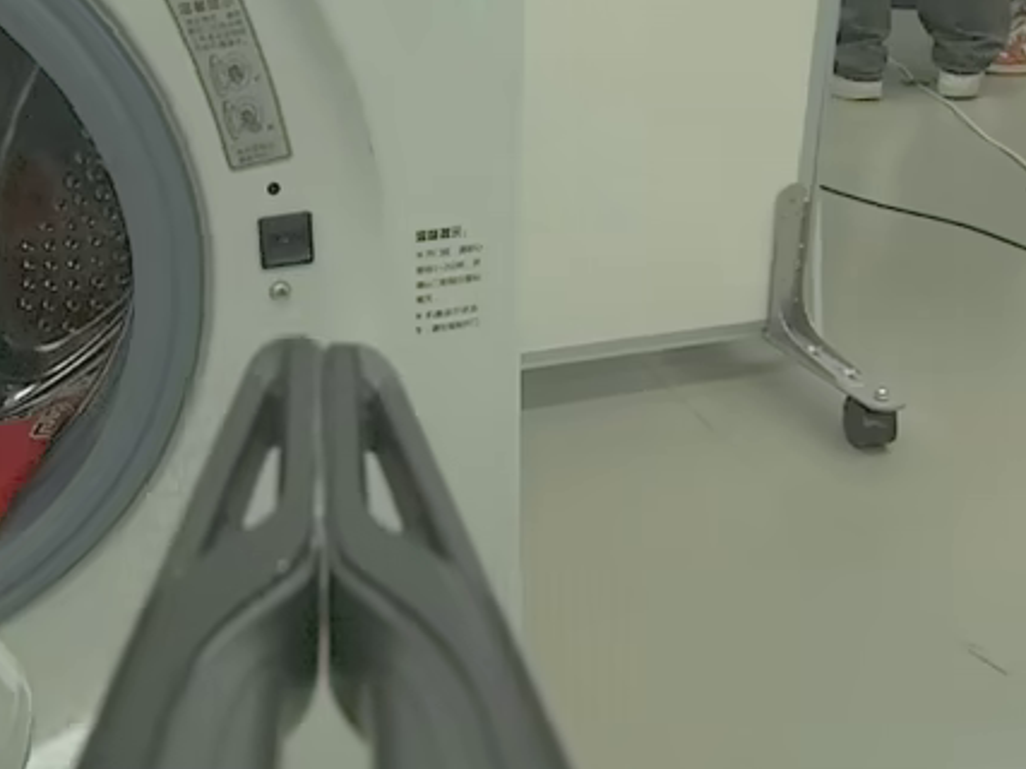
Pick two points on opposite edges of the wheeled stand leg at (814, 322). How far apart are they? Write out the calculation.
Physical span ~ 24.7 cm
Edges: (776, 230), (868, 449)
Apparent span = sqrt((868 - 776)**2 + (449 - 230)**2) = 238 px
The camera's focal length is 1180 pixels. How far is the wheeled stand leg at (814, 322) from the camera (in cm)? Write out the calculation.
Depth = focal length * physical span / apparent span = 1180 * 24.7 / 238 = 122.5 cm
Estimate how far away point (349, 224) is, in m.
0.453
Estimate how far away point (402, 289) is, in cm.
45.4
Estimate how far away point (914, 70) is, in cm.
245.6
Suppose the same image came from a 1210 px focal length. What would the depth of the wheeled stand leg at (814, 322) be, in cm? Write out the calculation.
Depth = focal length * physical span / apparent span = 1210 * 24.7 / 238 = 125.6 cm
